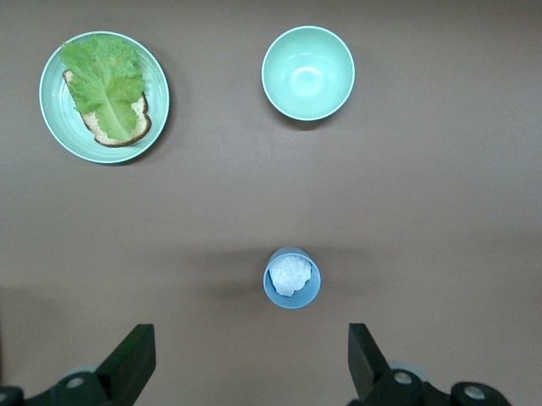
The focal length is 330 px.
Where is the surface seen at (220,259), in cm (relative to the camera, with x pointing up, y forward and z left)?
(-8.8, 55.1, 8.9)

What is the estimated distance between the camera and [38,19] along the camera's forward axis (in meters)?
0.516

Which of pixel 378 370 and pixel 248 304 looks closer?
pixel 378 370

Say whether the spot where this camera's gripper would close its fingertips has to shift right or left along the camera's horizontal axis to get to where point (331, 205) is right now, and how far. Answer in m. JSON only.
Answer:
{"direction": "right", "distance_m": 0.106}

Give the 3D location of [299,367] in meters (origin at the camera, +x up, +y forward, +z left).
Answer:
(-0.281, 0.569, -0.045)

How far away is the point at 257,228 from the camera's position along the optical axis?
1.795 feet

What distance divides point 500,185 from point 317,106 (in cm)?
33.5

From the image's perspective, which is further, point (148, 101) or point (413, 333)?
point (413, 333)

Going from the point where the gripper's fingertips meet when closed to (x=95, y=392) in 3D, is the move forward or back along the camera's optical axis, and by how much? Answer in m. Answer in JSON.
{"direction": "back", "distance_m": 0.066}

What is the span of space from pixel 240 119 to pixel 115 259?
314 millimetres

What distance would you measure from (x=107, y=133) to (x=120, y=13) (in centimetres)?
19.7

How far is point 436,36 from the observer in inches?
20.52

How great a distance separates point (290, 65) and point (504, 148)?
0.378m

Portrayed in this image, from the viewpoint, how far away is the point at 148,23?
51.7 cm

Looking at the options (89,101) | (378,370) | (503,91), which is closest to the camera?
(378,370)

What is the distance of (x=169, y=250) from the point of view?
21.63 inches

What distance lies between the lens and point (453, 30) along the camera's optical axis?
20.50 inches

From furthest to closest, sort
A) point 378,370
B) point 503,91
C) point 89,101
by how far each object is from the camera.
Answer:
point 503,91 > point 89,101 > point 378,370

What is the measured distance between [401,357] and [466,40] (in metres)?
0.540

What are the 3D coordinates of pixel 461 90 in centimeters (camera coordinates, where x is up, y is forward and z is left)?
(19.0, 52.9, -30.5)

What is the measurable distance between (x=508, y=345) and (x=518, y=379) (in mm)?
65

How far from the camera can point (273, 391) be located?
57.3 cm

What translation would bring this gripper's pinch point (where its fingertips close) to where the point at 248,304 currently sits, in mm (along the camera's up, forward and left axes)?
(-104, 394, 32)

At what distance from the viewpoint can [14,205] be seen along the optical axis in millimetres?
541

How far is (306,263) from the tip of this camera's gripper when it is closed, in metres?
0.344

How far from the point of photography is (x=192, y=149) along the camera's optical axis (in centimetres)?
53.5

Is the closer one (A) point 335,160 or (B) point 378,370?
(B) point 378,370
